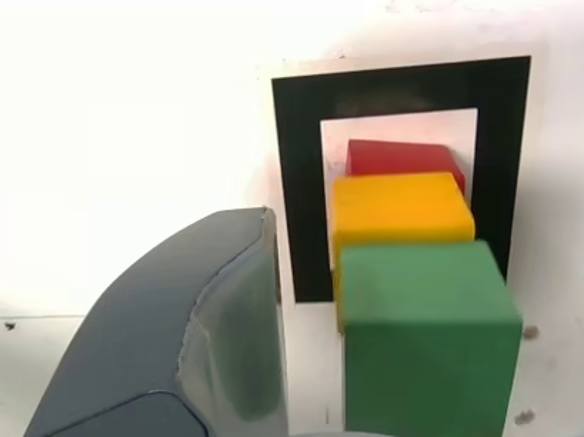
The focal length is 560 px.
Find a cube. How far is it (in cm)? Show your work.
Pixel: (369, 157)
Edges: (348, 152), (458, 169)
Apparent size = sqrt((458 - 348)^2 + (169 - 152)^2) = 111 px
Actual size ≈ 4.3 cm
Depth = focal length * actual size / apparent size = 560 * 4.3 / 111 = 21.7 cm
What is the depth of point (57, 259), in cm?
27.3
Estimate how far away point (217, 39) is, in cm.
21.4
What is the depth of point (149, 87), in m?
0.226
